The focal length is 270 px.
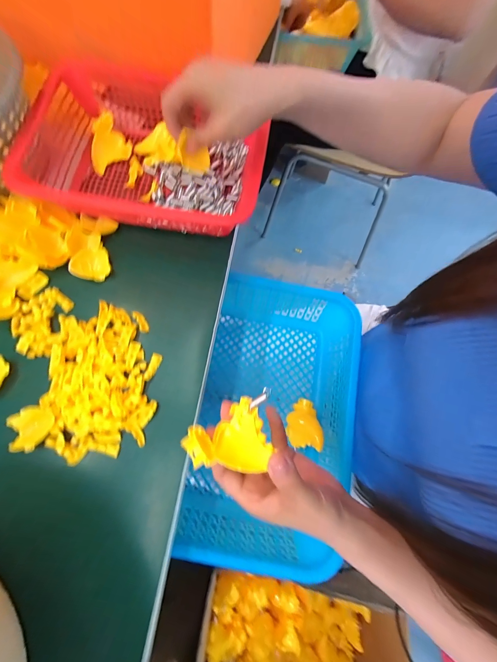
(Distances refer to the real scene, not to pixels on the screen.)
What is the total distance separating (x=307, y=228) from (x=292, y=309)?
1.25 m

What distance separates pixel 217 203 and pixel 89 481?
444 millimetres

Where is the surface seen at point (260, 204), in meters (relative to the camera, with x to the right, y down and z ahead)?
(0.058, -0.634, 1.340)

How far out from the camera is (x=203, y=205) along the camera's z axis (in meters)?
0.37

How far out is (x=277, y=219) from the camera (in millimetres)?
1465

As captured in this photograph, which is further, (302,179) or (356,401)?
(302,179)

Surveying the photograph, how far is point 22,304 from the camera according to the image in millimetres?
319

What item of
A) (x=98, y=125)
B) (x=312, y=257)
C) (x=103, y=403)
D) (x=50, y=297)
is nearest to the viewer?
(x=103, y=403)

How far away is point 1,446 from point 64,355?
182 mm

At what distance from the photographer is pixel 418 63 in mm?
667

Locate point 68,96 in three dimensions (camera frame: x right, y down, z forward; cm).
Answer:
(-24.1, -31.6, 36.1)

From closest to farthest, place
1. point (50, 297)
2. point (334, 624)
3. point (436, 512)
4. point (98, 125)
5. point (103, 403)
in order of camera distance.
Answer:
point (436, 512) → point (103, 403) → point (50, 297) → point (98, 125) → point (334, 624)

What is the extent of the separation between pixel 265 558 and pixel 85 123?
62.5 centimetres

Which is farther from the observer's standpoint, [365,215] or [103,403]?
[365,215]

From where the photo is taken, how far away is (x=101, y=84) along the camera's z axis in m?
0.37

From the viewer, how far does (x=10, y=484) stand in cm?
32.9

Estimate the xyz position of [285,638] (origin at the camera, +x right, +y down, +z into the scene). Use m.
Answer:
(0.082, 0.685, 0.597)

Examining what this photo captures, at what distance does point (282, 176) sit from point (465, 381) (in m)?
1.44

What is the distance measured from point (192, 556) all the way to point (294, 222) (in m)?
1.52

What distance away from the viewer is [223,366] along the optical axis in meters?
0.43

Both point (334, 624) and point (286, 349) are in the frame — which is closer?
point (286, 349)

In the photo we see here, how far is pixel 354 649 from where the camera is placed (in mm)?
688

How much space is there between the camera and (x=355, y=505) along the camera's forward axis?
24.7 cm
